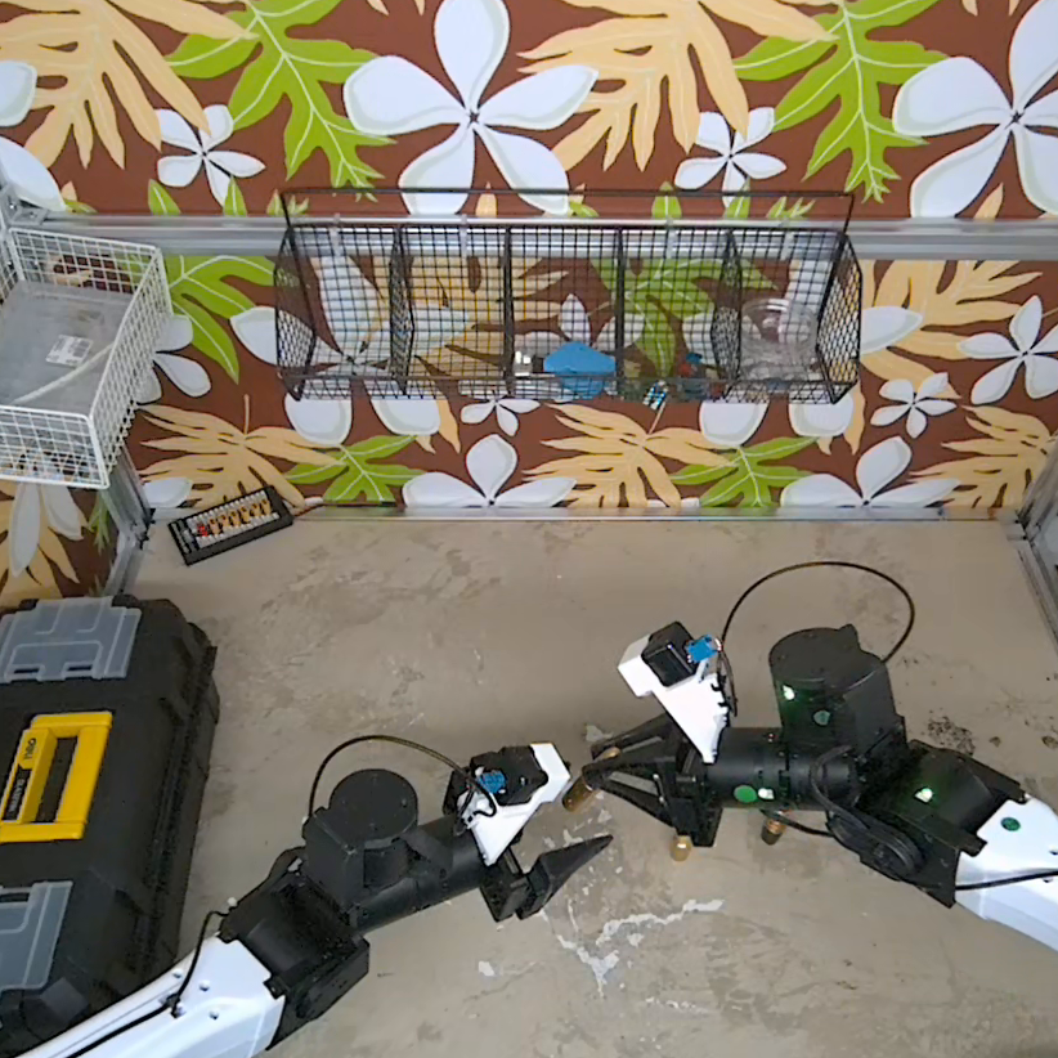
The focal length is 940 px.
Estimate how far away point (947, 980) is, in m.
0.864
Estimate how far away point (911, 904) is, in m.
0.913
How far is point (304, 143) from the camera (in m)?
0.892
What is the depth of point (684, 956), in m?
0.879
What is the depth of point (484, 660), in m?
1.088
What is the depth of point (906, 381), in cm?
111.0
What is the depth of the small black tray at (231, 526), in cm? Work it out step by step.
Opposite edges: (175, 545), (287, 506)
Physical size ≈ 14.6 cm
Size in pixels = √((287 − 175)² + (545 − 506)²) = 119 px
Distance from the camera = focal length × physical size / size in pixels = 940 × 14.6 / 119 = 115.3 cm
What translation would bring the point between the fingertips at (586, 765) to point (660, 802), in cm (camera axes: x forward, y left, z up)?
-4.3, -5.1, -2.0
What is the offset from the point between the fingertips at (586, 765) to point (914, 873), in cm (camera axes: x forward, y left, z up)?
-15.6, -18.7, -3.8
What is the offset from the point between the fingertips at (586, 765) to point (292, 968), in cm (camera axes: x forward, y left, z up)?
-13.4, 18.8, -10.3
